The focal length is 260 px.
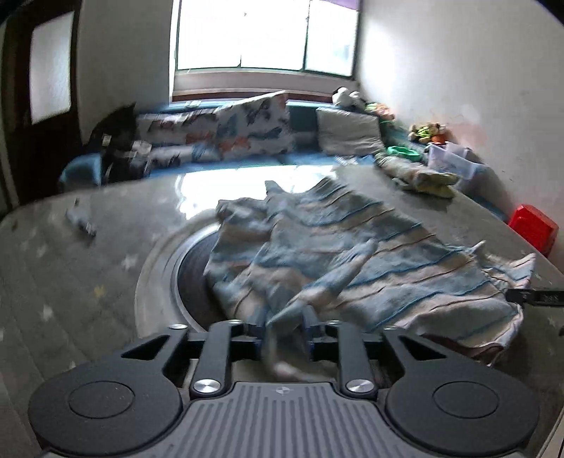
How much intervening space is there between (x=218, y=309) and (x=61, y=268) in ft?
0.767

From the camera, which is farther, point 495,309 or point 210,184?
point 210,184

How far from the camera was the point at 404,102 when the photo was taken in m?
2.072

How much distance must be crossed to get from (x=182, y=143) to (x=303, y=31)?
198.5 cm

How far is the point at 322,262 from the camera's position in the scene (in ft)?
0.989

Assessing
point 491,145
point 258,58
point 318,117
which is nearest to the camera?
point 491,145

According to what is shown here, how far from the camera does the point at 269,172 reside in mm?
548

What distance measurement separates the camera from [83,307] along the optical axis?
0.704 feet

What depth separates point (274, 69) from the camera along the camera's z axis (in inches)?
92.34

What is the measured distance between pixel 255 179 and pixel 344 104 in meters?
1.998

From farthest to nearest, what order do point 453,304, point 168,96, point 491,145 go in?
1. point 168,96
2. point 491,145
3. point 453,304

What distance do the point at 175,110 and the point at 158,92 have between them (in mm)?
243

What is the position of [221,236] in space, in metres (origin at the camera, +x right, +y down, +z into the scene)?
(-0.084, -0.013, 0.335)

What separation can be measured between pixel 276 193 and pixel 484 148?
1.900 meters

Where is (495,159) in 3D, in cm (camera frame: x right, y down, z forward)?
(150.1, -63.0, 136.4)

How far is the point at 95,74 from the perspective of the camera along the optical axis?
1.247 meters

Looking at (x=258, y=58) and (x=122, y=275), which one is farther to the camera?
(x=258, y=58)

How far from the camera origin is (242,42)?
6.837 ft

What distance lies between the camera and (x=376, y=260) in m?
0.322

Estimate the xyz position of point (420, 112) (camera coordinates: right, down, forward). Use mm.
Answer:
(1218, -1218, 1929)

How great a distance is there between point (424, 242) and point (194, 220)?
13.38 inches

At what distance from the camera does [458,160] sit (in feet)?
4.772

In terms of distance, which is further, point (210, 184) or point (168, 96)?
point (168, 96)
